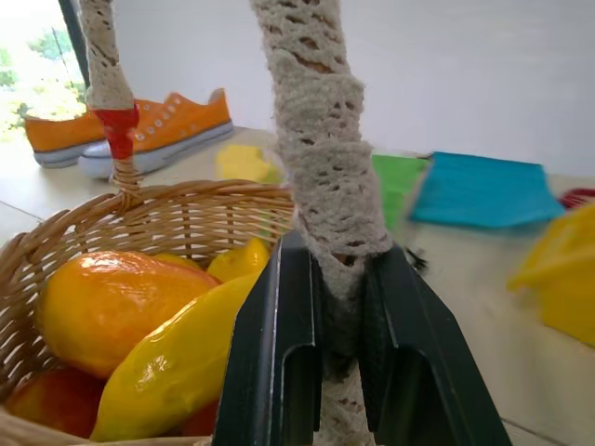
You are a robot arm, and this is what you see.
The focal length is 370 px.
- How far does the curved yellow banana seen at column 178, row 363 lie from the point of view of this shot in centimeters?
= 15
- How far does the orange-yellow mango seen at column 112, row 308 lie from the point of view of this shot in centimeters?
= 19
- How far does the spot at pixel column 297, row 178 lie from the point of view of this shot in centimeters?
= 7
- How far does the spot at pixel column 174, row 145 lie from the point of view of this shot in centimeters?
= 61
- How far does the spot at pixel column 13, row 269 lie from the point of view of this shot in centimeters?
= 20
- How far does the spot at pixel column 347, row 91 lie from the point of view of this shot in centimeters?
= 7
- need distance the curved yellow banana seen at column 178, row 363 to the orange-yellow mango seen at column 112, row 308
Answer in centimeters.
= 6
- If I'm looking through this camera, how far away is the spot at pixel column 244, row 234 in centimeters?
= 30
